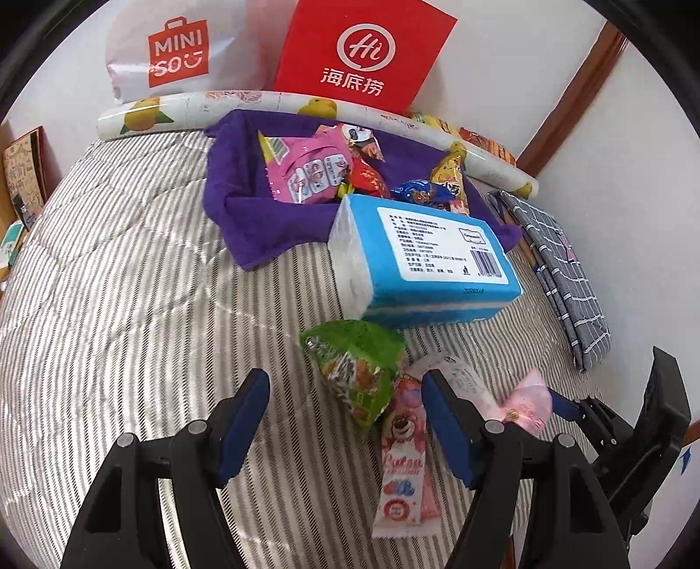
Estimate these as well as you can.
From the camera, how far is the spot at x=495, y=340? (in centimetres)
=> around 23.9 centimetres
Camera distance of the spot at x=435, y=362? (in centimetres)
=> around 19.4 centimetres
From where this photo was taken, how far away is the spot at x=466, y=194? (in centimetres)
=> around 34.1 centimetres
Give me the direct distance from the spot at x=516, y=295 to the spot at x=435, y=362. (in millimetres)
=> around 99 millimetres
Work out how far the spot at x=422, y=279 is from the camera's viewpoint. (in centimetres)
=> around 16.2 centimetres
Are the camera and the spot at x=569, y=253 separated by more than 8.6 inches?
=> yep
